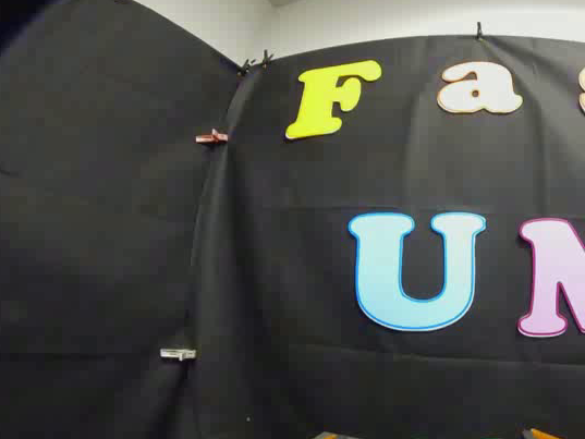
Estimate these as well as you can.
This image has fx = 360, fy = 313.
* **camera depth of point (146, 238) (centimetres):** 122
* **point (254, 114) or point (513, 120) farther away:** point (254, 114)
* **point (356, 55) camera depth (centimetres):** 131
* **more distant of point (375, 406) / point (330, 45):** point (330, 45)
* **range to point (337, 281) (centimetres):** 104
